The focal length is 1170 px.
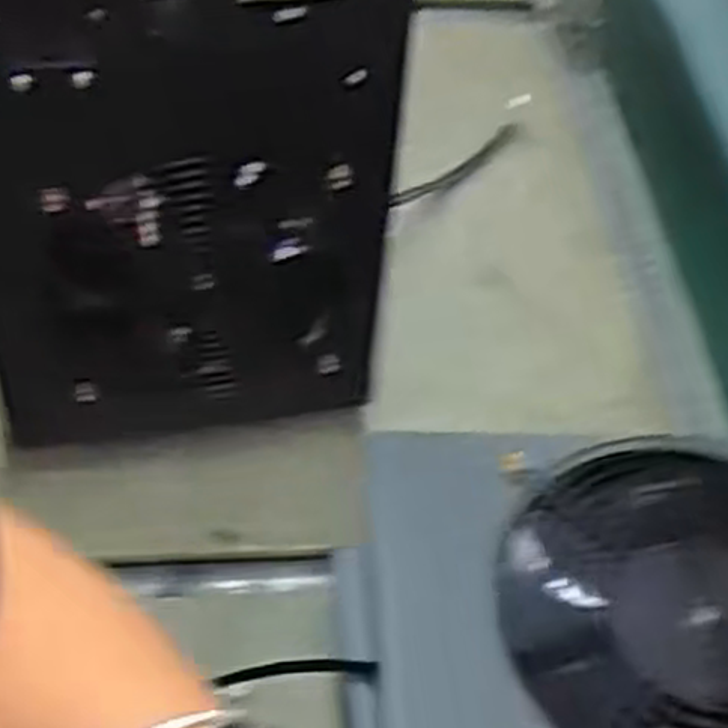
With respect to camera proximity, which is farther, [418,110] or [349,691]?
[418,110]

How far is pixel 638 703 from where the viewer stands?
0.498 metres

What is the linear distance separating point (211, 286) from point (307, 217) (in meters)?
0.081

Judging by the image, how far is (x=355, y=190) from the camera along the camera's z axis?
2.388 ft

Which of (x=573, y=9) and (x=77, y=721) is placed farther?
(x=573, y=9)

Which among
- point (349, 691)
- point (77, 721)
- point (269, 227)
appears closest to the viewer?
point (77, 721)

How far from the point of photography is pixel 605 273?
3.330ft

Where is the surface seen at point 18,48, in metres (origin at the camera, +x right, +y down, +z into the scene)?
(-0.174, -0.159, 0.600)

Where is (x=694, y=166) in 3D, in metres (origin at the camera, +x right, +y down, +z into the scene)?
(0.384, -0.230, 1.350)

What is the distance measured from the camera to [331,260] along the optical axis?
767 millimetres

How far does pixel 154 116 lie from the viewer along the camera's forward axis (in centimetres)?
64.6

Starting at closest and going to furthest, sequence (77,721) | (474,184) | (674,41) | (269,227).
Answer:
(77,721), (269,227), (474,184), (674,41)

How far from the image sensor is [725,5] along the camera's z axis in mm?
1196

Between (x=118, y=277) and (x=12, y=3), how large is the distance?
199 mm

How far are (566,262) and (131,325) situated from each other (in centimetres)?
42.0

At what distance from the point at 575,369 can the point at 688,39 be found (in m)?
0.495

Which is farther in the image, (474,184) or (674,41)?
(674,41)

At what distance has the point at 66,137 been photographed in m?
0.650

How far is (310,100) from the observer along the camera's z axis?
0.654m

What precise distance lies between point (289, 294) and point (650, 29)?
702mm

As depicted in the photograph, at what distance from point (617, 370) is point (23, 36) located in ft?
1.799

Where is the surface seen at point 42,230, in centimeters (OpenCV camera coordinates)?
(-19.3, -8.0, 71.1)

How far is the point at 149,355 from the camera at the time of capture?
795 mm
